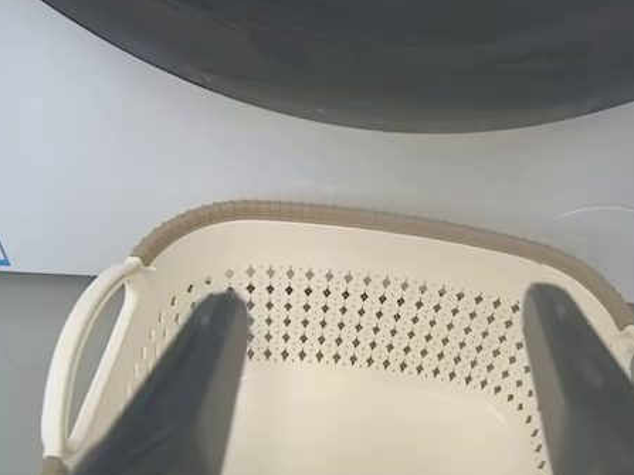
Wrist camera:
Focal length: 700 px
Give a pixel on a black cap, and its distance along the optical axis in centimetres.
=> no black cap in view
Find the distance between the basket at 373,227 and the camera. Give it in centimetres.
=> 41.0
